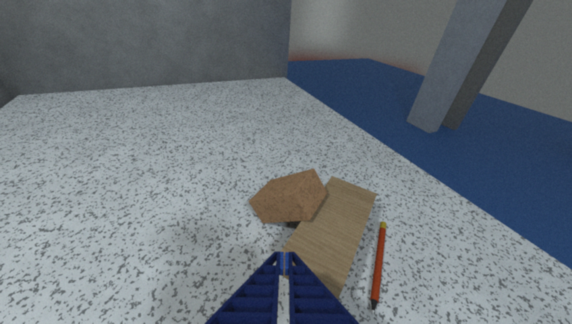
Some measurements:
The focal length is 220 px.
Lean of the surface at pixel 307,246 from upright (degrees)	90
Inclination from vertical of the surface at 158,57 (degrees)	0
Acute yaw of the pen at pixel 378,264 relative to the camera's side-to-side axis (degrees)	65
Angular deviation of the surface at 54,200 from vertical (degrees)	90
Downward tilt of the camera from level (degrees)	36
